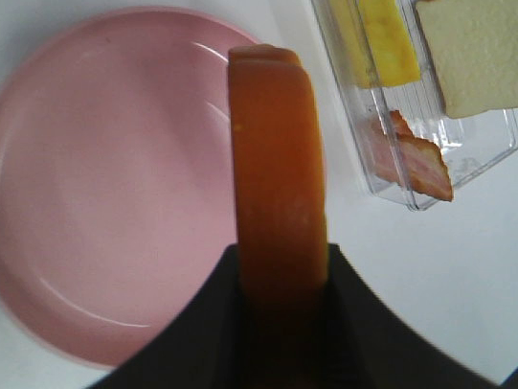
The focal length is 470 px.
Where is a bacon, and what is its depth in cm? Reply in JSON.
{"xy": [428, 171], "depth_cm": 31.5}
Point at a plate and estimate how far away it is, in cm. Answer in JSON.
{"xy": [104, 197], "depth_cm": 28.0}
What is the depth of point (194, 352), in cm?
7.3
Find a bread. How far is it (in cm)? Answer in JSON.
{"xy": [506, 37], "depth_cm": 35.9}
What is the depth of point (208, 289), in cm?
9.3
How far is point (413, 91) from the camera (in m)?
0.41
